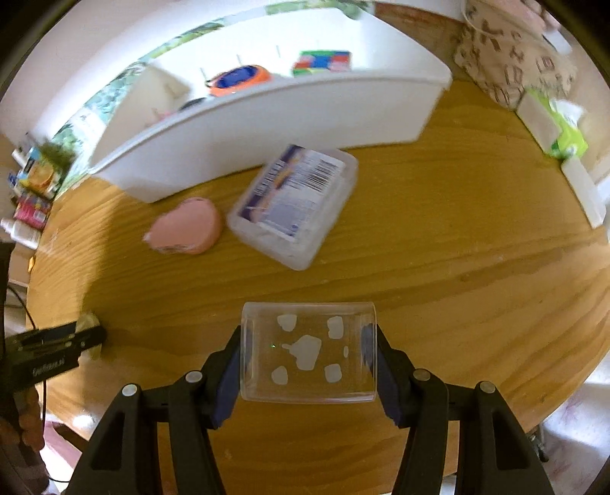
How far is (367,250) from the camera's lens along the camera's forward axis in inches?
6.55

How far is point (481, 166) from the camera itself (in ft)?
0.580

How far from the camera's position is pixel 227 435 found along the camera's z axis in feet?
0.460

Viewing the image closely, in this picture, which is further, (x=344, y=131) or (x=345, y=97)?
(x=344, y=131)

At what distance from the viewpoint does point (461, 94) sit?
0.210m

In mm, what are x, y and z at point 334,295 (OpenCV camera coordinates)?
(17, 18, 161)

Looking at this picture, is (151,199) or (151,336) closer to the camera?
(151,336)

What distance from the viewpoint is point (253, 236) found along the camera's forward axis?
0.142m

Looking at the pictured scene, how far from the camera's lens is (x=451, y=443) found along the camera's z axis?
0.120 m

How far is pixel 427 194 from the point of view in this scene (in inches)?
6.83

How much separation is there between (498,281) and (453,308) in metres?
0.054

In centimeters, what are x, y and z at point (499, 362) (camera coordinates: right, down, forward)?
(15.3, 7.5, 13.1)

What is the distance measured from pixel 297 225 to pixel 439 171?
147 millimetres

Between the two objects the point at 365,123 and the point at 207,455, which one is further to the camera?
the point at 365,123

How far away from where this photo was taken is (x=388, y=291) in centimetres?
15.7

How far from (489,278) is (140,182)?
0.308 metres

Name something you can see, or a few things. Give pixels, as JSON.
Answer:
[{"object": "clear box", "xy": [308, 352]}]

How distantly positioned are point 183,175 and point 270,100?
10.3 cm
